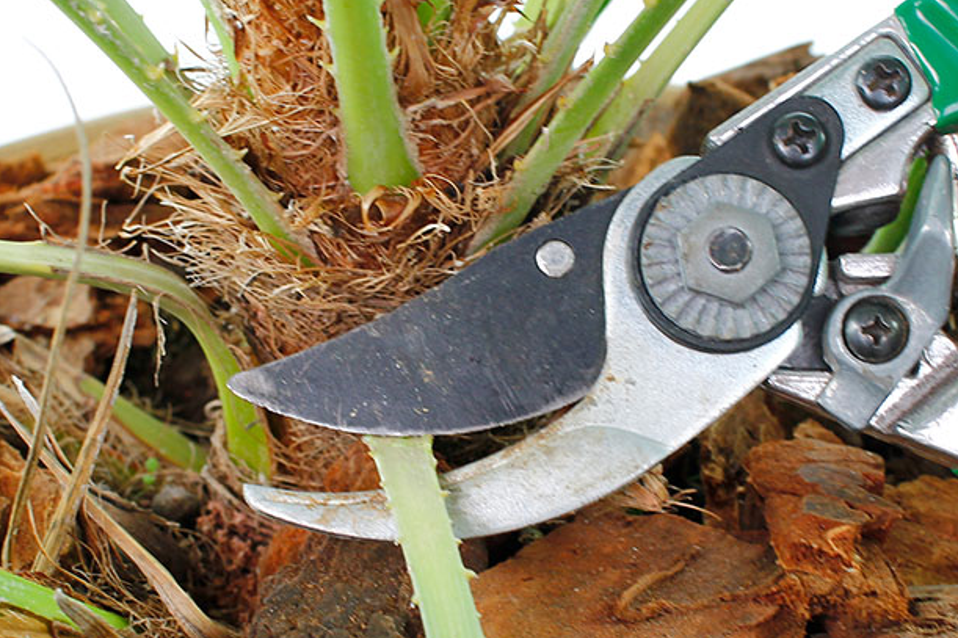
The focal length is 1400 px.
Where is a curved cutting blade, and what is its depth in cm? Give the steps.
Location: (579, 433)
Opposite edges: (278, 518), (795, 325)
Size in pixels = sqrt((795 - 278)**2 + (518 - 325)**2) = 552 px
True size ~ 6.8 cm
Depth = focal length * true size / size in pixels = 1400 * 6.8 / 552 = 17.2 cm
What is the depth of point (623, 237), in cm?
17.6
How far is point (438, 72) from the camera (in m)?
0.18
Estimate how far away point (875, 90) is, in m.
0.18
